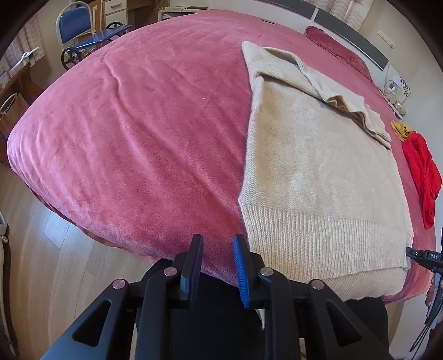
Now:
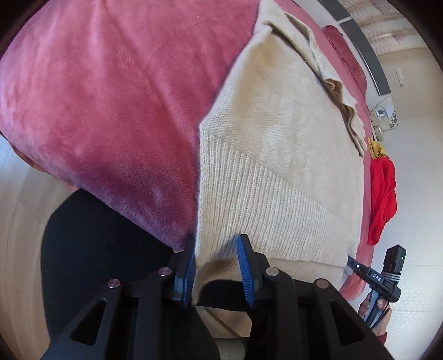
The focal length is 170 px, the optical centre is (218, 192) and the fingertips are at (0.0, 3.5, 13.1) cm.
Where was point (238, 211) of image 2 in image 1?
[282, 252]
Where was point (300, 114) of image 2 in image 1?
[315, 150]
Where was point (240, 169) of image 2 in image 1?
[275, 221]
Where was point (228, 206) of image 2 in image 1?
[273, 250]
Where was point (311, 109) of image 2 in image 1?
[323, 139]
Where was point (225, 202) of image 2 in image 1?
[270, 248]
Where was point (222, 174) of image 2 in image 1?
[263, 229]
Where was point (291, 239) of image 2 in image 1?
[334, 260]
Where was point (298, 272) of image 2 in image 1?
[351, 285]
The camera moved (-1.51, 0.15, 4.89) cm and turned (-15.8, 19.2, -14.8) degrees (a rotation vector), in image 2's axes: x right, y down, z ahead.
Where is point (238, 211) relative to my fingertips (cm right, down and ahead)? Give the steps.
Same point in image 1: (282, 252)
Lens distortion: too large to triangulate
Depth ~ 12.0 cm
Right of the camera = (x - centre x) * depth / focal length = (238 - 218) * 12.0 / 170 = 1.4 cm
Down from the camera = (y - centre y) * depth / focal length = (211 - 192) * 12.0 / 170 = 1.3 cm
From the fingertips = (right, down, depth) - fingertips = (1.4, 1.3, 12.0) - (0.0, 3.5, 13.1) = (1.4, -2.2, -1.1) cm
Between the fingers? no
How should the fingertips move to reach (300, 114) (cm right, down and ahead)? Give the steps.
Same point in image 1: (315, 150)
Lens distortion: too large to triangulate
Depth ~ 16.5 cm
Right of the camera ~ 9.5 cm
Down from the camera ~ -9.0 cm
From the fingertips = (right, down, depth) - fingertips = (9.5, -9.0, 16.5) - (0.0, 3.5, 13.1) = (9.5, -12.5, 3.4) cm
Between the fingers? no
